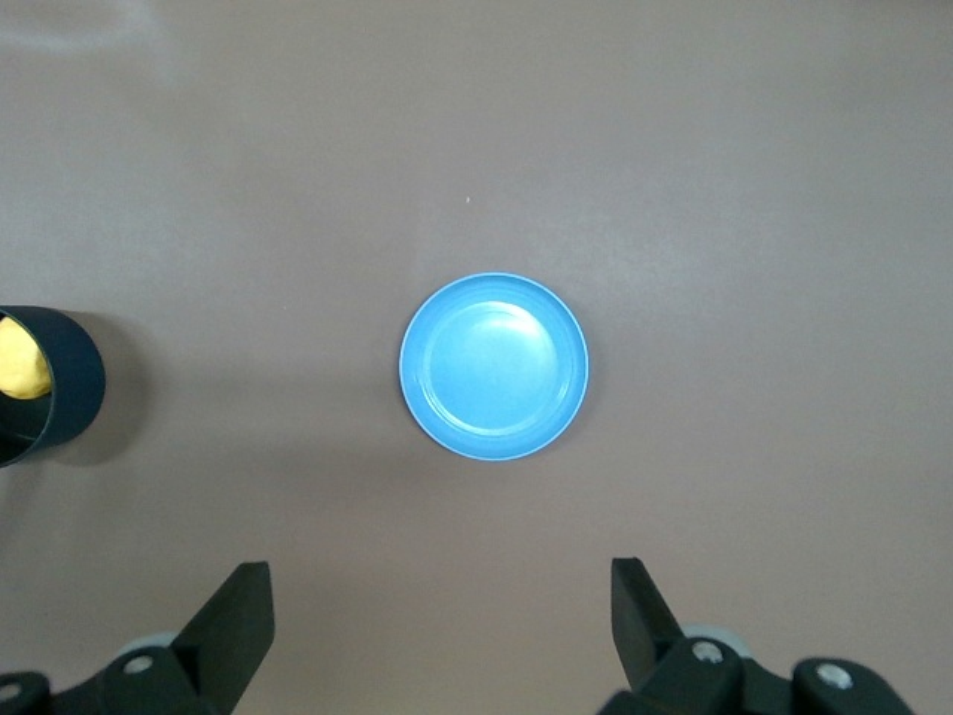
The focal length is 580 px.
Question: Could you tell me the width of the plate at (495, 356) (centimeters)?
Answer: It's about 19.6 centimeters across.

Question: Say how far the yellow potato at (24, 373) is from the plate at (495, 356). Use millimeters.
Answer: That's roughly 495 millimeters.

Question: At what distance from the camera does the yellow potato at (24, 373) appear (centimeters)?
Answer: Around 59.9 centimeters.

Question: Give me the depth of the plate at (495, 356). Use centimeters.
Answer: Approximately 61.5 centimeters.

